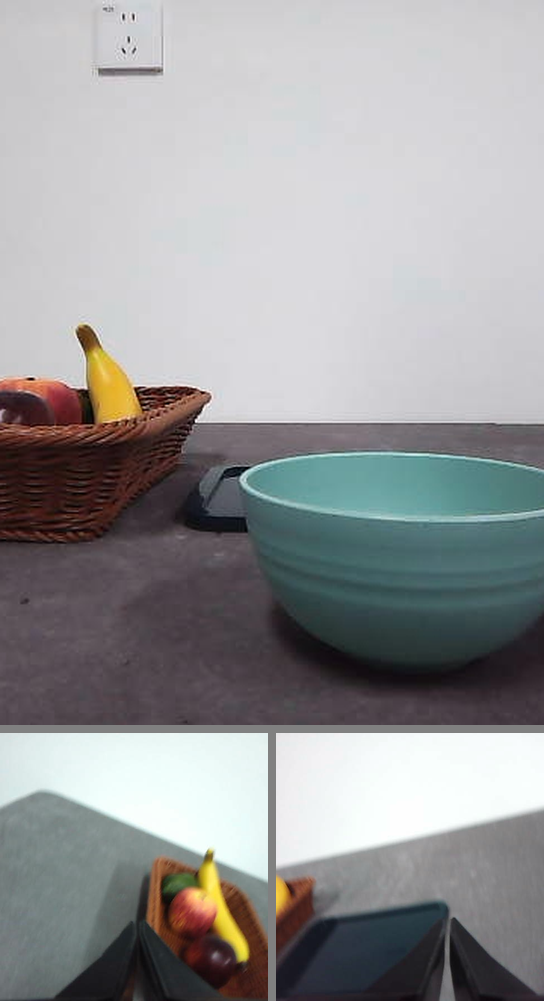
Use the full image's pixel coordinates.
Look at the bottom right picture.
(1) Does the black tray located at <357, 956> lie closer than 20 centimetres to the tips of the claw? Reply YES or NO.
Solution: NO.
